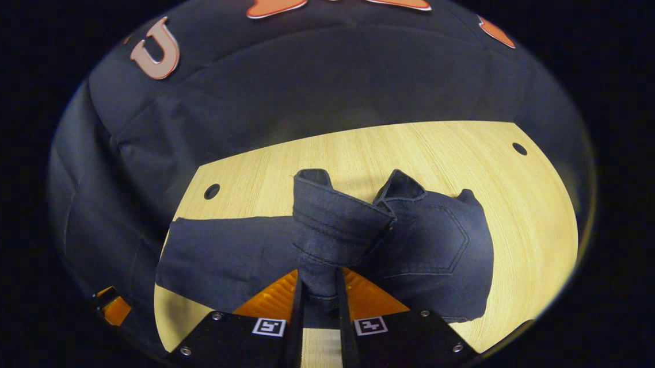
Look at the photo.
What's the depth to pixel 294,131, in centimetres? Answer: 46.6
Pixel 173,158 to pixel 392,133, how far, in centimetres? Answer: 77.1
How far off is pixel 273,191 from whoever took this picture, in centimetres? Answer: 38.5
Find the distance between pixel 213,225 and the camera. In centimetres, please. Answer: 33.3
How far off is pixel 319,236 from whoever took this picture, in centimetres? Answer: 12.1
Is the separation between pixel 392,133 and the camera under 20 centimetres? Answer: No.
